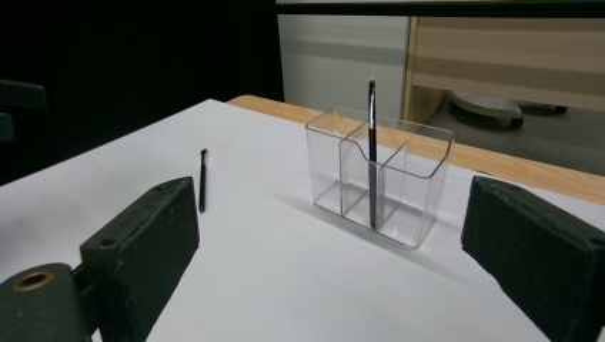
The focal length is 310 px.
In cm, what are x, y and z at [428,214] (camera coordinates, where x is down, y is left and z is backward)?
(4.0, -11.6, -28.4)

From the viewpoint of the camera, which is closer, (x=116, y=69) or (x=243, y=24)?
(x=116, y=69)

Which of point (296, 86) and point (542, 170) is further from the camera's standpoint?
point (296, 86)

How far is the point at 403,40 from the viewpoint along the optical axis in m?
1.373

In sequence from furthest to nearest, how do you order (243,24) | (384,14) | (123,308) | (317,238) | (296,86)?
1. (296,86)
2. (243,24)
3. (384,14)
4. (317,238)
5. (123,308)

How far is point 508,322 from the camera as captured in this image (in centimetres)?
23.1

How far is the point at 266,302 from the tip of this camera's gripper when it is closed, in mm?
188

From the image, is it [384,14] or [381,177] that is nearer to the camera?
[381,177]

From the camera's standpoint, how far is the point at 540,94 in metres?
1.188

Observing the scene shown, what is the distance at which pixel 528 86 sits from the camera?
3.925ft

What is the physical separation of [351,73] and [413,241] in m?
1.440

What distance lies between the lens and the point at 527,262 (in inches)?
2.96

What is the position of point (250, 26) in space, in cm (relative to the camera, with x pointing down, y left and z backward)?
(-69.2, 24.6, -147.8)

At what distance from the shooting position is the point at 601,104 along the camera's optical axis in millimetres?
1097

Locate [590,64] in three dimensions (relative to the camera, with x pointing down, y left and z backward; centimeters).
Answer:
(-36.4, -98.9, -106.0)

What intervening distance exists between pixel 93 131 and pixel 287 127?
95.8 cm

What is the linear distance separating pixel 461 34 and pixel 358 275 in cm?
129.8

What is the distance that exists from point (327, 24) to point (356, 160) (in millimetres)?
1462

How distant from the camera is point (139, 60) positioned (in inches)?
47.75

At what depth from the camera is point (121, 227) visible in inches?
2.60

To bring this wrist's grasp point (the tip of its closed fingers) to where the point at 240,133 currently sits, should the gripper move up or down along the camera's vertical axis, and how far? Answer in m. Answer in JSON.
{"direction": "up", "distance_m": 0.072}

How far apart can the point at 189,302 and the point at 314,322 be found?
0.366 ft

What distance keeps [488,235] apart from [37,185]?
1.866 feet

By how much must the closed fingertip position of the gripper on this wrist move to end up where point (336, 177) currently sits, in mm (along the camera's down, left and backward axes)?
(0, -26, -204)

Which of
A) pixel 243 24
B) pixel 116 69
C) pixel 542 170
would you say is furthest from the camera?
pixel 243 24

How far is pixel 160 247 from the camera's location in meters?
0.074

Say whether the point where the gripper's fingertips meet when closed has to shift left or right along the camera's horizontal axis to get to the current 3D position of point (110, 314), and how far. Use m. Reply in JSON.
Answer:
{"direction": "left", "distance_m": 0.047}
